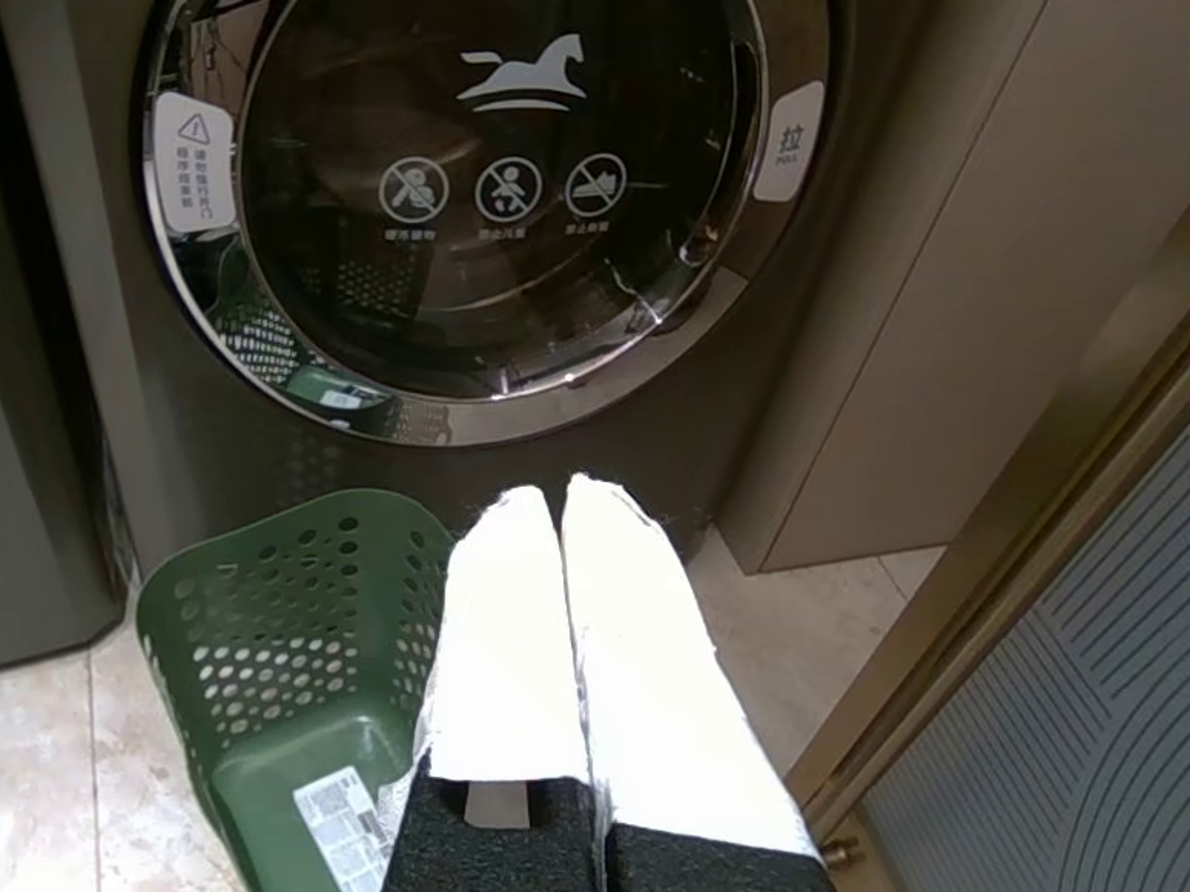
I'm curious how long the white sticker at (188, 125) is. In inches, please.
That's around 4 in.
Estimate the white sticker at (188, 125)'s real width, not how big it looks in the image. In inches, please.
2 in or so.
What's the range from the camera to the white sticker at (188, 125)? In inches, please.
It's roughly 26 in from the lens.
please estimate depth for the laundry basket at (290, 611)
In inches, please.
Approximately 37 in.
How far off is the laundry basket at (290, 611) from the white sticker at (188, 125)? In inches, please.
About 17 in, straight-line.
